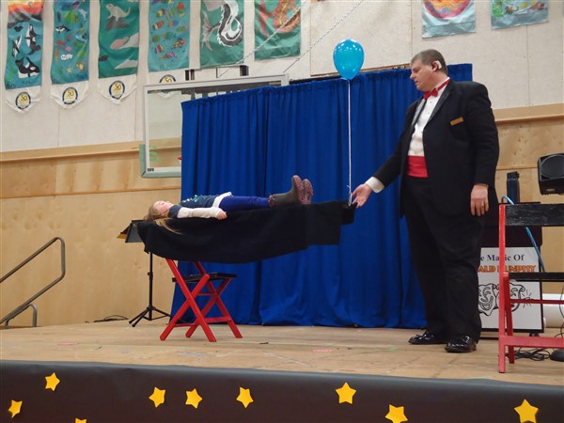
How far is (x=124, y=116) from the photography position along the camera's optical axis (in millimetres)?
7785

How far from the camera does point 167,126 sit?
6.85 meters

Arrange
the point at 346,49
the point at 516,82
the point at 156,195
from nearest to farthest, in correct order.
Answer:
the point at 346,49
the point at 516,82
the point at 156,195

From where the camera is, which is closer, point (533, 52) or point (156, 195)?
point (533, 52)

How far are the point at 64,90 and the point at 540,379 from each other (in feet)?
23.8

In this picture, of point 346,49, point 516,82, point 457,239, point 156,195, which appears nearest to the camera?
point 457,239

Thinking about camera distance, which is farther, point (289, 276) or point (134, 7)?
point (134, 7)

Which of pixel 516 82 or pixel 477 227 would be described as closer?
pixel 477 227

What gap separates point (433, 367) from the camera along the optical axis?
8.75 feet

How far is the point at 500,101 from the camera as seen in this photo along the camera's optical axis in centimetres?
609

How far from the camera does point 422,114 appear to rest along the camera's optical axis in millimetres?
3613

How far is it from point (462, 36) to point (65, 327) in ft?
15.8

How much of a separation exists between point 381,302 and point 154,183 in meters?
3.42

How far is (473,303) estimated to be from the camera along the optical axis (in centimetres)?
324

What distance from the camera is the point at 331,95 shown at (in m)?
5.58

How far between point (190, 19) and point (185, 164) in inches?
89.3

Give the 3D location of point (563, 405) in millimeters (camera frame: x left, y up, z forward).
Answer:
(-878, -605, 1971)

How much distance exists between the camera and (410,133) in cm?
362

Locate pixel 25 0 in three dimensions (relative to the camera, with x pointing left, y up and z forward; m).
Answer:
(3.43, 2.82, 8.46)

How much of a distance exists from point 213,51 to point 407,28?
2236mm

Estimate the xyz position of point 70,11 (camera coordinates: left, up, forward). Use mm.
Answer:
(2741, 2595, 8211)

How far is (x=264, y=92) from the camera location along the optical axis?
5.85 metres

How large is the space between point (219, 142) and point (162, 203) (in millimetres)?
1884
